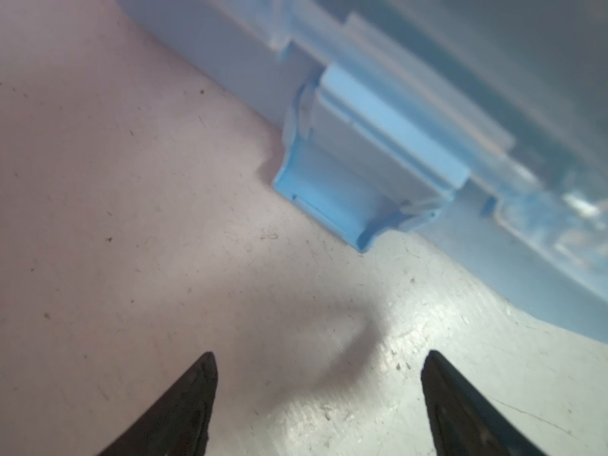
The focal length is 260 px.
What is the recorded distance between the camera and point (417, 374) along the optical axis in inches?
4.60

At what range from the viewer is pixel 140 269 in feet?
0.366

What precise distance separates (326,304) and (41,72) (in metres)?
0.151

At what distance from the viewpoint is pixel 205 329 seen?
0.369 ft

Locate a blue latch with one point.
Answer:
[350, 165]

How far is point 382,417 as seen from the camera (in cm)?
11.6

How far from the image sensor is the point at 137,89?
0.370 ft

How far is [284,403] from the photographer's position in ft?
0.373

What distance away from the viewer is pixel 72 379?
0.109 m

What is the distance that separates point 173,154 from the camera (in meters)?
0.113

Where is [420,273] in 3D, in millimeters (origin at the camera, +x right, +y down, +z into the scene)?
(56, 20, 118)

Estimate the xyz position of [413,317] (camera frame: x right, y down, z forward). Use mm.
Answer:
(52, 39, 117)

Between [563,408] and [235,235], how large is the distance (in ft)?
0.578

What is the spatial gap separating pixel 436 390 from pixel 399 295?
0.040 meters

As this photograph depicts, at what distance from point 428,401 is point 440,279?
50 millimetres
